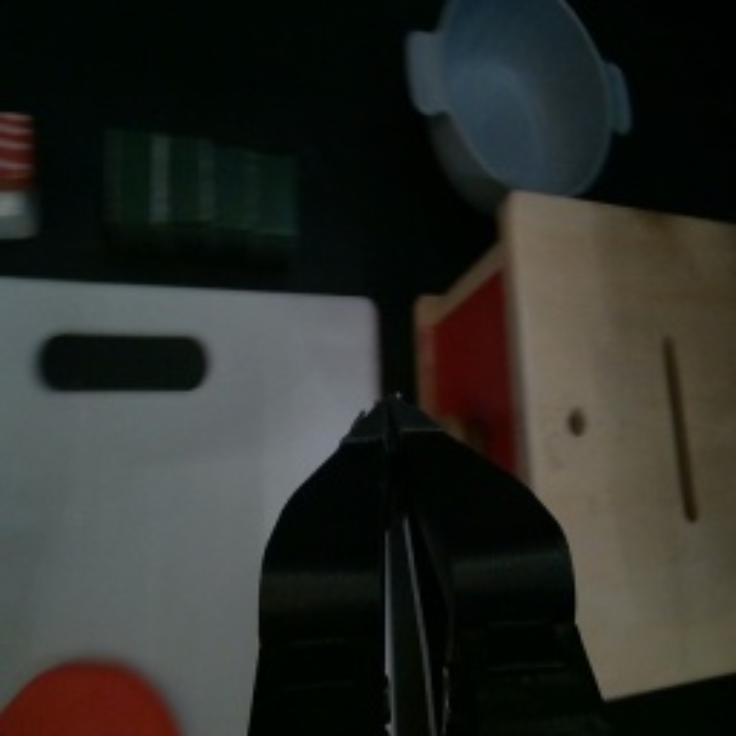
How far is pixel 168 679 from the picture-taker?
0.207m

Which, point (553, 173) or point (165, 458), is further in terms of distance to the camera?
point (553, 173)

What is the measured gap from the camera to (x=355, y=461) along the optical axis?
0.335 ft

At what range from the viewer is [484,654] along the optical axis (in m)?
0.070

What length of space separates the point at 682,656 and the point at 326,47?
1.055 feet

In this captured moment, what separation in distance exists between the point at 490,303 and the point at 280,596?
0.550 ft

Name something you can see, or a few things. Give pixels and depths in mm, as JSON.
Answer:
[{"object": "pale blue bowl", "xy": [521, 87], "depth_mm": 346}, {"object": "white board", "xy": [202, 490], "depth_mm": 227}, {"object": "dough", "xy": [93, 702], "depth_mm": 193}]

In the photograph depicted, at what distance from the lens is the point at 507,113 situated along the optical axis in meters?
0.339

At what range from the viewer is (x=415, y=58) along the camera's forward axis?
0.931 feet

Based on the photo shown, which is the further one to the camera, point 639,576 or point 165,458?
point 165,458

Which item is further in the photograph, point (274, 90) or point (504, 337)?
point (274, 90)

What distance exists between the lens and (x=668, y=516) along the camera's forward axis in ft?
0.640

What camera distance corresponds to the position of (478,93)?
1.098 ft

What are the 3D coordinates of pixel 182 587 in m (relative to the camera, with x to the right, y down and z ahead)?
(-0.091, 0.080, 0.216)

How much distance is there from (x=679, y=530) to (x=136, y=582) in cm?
24.7

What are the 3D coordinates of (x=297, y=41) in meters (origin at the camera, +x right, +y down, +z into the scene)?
(-0.048, -0.162, 0.299)

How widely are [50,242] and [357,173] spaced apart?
175 mm

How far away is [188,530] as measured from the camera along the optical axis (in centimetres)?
22.2
